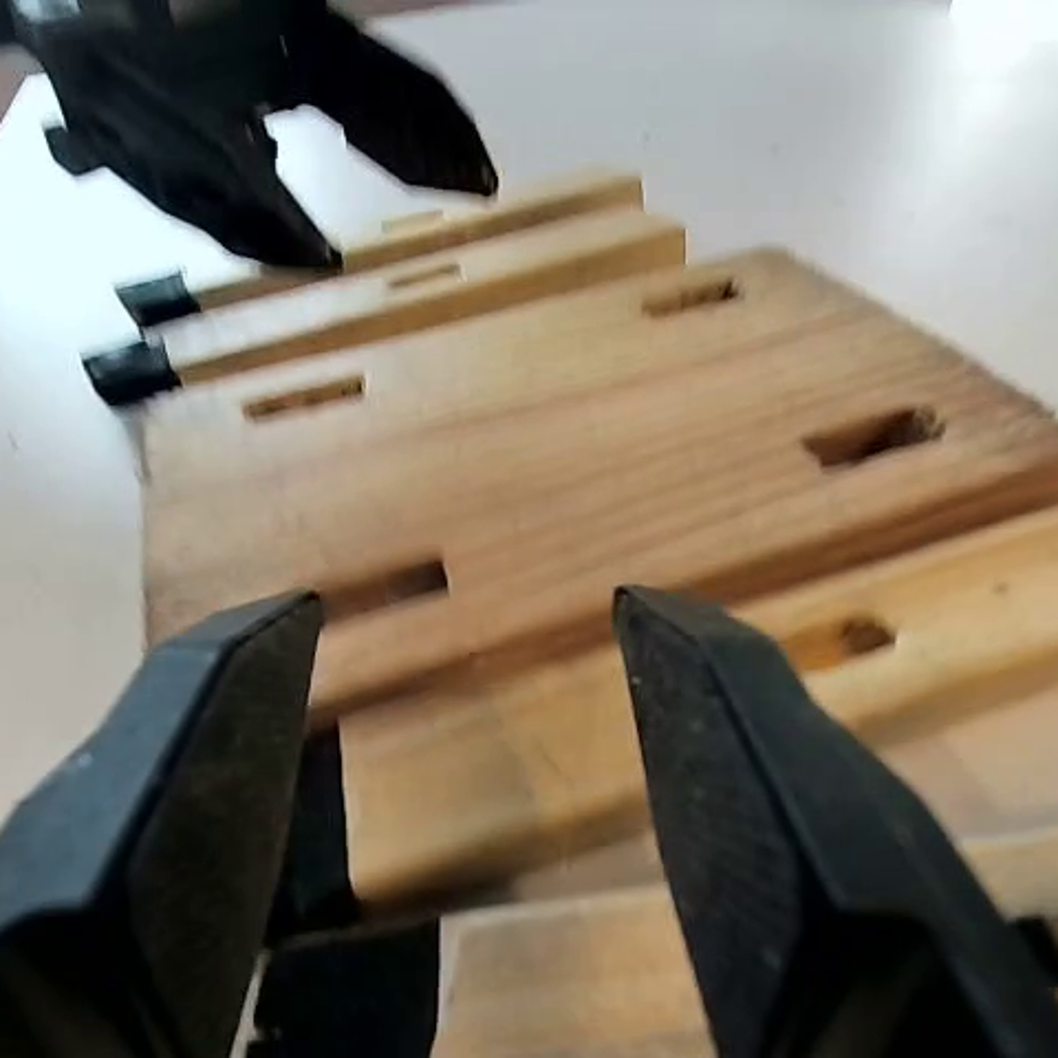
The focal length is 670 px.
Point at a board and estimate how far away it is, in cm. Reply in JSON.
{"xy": [765, 463], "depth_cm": 16.8}
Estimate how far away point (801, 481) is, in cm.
16.2
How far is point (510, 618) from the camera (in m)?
0.14
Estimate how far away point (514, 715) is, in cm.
12.9
